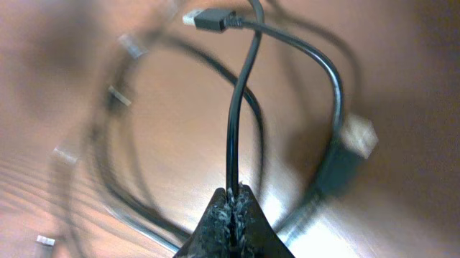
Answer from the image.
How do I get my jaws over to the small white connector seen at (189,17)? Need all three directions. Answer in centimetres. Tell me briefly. Move the gripper 3 cm left, 7 cm up and 13 cm forward.
